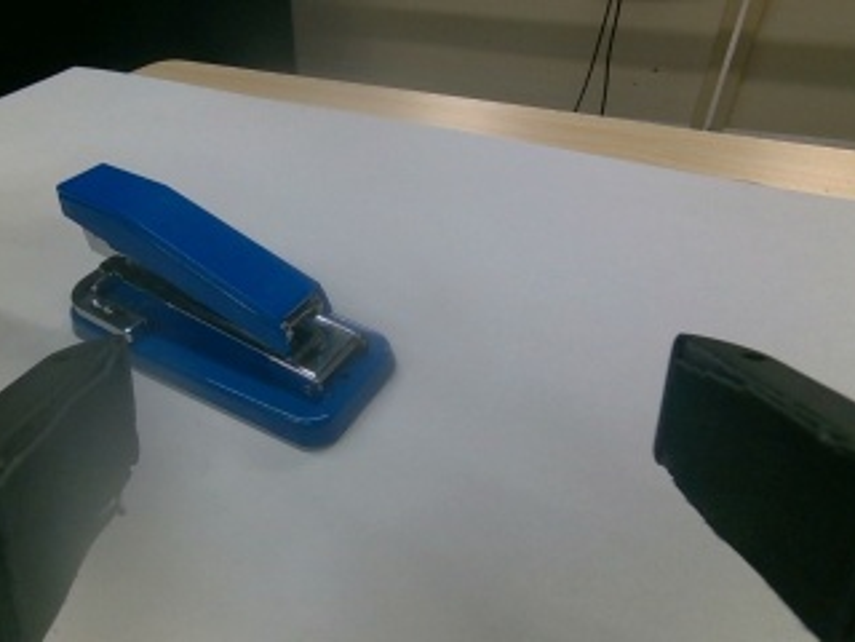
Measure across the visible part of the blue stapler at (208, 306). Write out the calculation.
True size ≈ 5.8 cm
Opposite edges: (167, 381), (247, 239)
Apparent size = √((247 - 167)² + (381 - 239)²) = 163 px
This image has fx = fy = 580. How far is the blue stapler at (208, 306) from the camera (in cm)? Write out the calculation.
Depth = focal length × true size / apparent size = 580 × 5.8 / 163 = 20.6 cm
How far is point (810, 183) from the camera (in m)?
0.302
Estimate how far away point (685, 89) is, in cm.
121.0
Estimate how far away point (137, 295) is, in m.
0.219
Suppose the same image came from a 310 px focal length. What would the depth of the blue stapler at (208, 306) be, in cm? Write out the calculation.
Depth = focal length × true size / apparent size = 310 × 5.8 / 163 = 11.0 cm
